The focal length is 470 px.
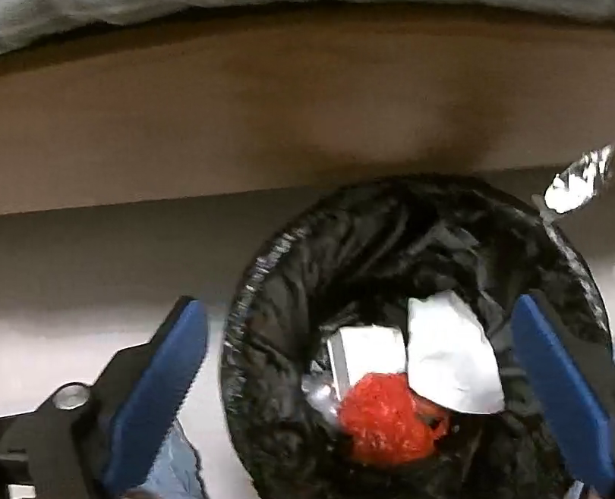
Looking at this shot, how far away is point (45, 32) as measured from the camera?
134mm

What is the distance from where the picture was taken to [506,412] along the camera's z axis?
39.9 cm

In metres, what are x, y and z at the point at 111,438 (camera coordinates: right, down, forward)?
(-0.035, 0.034, 0.072)

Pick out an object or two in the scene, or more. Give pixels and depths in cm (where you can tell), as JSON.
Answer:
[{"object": "white crumpled paper", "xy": [450, 356], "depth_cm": 43.1}, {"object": "black liner", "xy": [279, 447], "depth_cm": 31.6}, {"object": "red mesh wad", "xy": [389, 416]}]

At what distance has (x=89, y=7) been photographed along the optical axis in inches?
4.81

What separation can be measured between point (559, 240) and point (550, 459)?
0.556 feet

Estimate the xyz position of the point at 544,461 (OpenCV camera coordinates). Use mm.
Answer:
(171, 167, 294)

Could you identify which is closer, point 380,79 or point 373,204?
point 380,79

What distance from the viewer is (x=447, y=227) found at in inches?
13.93

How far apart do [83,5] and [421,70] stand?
6.10 inches

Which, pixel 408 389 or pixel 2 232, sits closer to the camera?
pixel 408 389

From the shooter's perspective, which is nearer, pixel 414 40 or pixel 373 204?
pixel 414 40

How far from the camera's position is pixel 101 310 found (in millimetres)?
578

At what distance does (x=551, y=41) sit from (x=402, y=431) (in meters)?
0.368

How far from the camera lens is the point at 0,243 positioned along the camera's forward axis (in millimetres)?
605

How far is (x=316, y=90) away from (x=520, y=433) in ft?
1.073

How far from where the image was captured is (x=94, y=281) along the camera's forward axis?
58.7 centimetres

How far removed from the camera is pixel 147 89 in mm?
206
